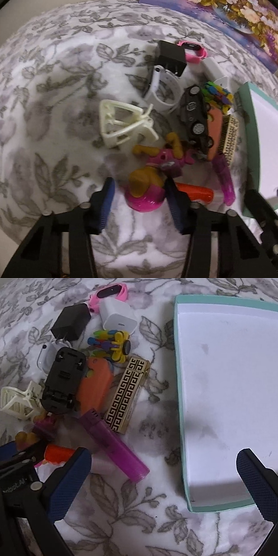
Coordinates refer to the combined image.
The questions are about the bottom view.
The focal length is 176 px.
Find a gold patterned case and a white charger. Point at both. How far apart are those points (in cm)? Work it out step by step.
Gold patterned case: pixel (127, 392), depth ≈ 16.7 cm
White charger: pixel (118, 316), depth ≈ 17.7 cm
Offset in the image plane ≈ 8.8 cm
Depth offset = 17.7 - 16.7 = 1.0 cm
Total distance = √(offset in the image plane² + depth offset²) = √(8.8² + 1.0²) = 8.9 cm
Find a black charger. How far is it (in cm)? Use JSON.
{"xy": [71, 322], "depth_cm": 18.5}
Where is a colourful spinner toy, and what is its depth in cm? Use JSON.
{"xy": [114, 345], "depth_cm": 16.6}
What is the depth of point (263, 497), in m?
0.07
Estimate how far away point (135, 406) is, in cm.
17.8
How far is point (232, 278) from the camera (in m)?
0.24
